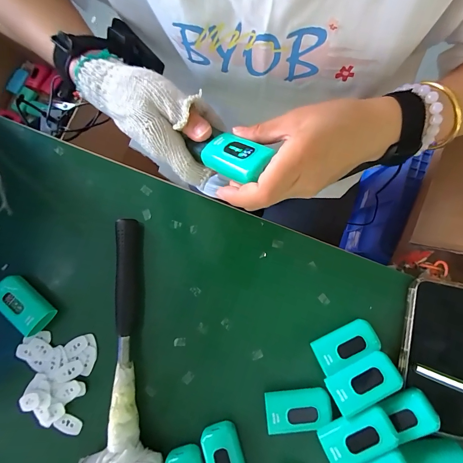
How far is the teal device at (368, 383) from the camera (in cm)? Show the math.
Endpoints: (334, 400), (395, 366)
Actual span ≈ 6.8 cm
Span in pixels = √((395 - 334)² + (400 - 366)²) = 70 px
Focal length ≈ 280 px
Distance from the camera = focal length · actual span / span in pixels = 280 · 6.8 / 70 = 27.2 cm
